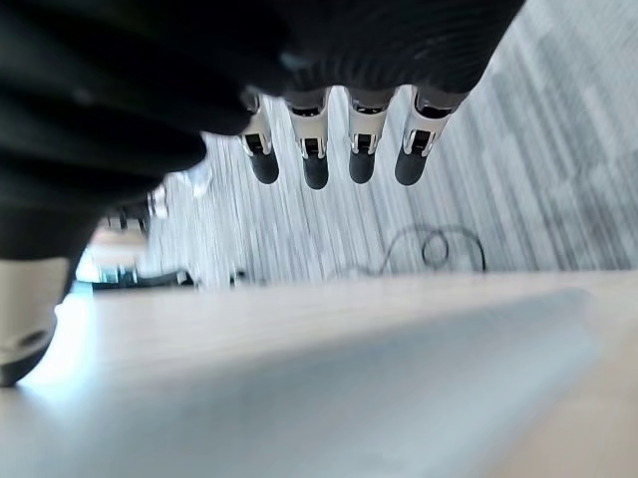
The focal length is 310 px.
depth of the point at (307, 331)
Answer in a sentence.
Relative to the camera, the point at (307, 331) sits at a depth of 13.7 cm.
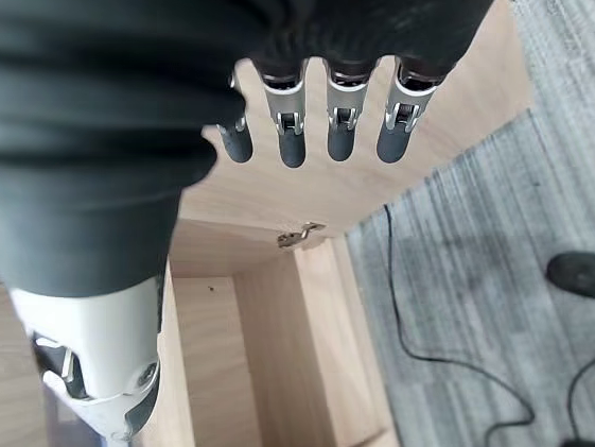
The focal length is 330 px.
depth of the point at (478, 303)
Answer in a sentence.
Relative to the camera, the point at (478, 303) sits at a depth of 63.4 cm.
